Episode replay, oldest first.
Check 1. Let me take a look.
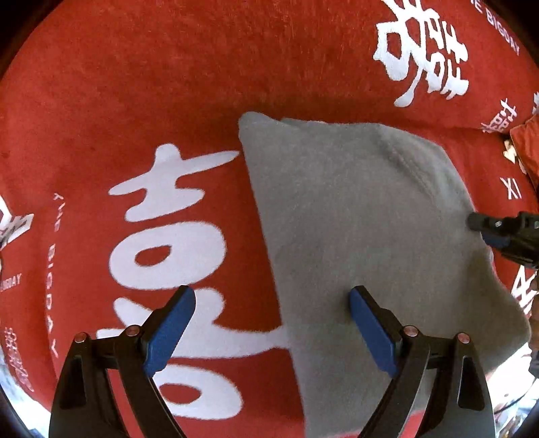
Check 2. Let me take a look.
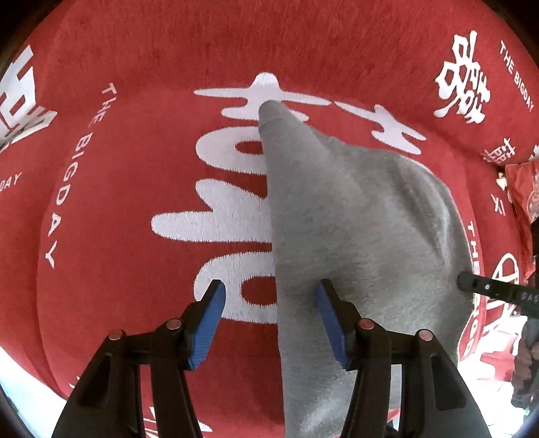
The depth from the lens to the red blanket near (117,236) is 167 millimetres.
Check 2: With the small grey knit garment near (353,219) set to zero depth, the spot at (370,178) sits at 28 millimetres.
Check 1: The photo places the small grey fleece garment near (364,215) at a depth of 164 millimetres.
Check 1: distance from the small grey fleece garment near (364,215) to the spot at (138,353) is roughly 179 millimetres
